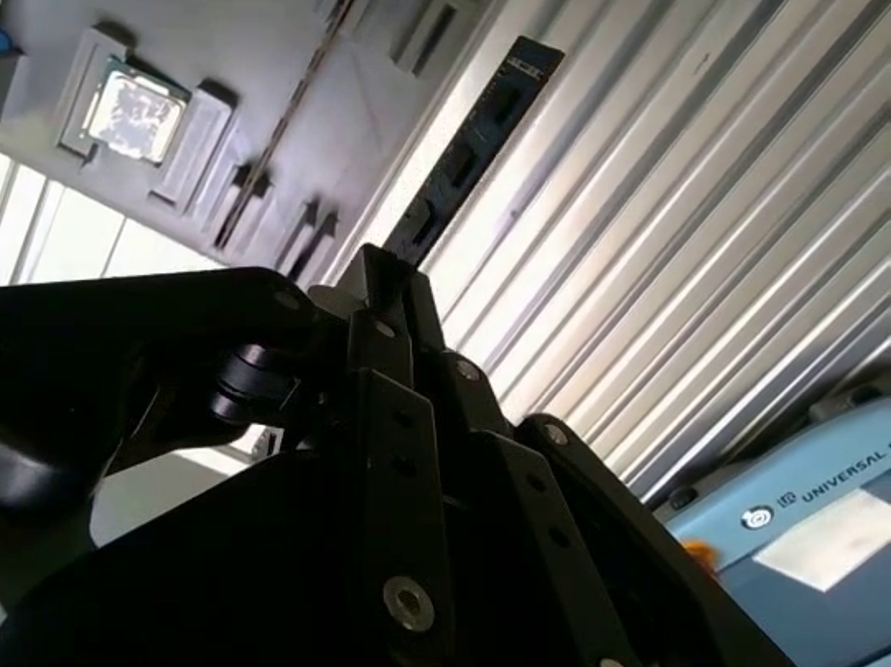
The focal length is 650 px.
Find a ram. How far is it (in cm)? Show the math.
Location: (475, 144)
Edge pixels: (400, 258), (542, 44)
Span in the image = sqrt((542 - 400)^2 + (258 - 44)^2) = 257 px
True span: about 5.6 cm
Distance = focal length * true span / span in the image = 650 * 5.6 / 257 = 14.2 cm
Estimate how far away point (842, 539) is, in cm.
36.8
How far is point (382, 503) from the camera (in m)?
0.073
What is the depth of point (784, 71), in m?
0.284
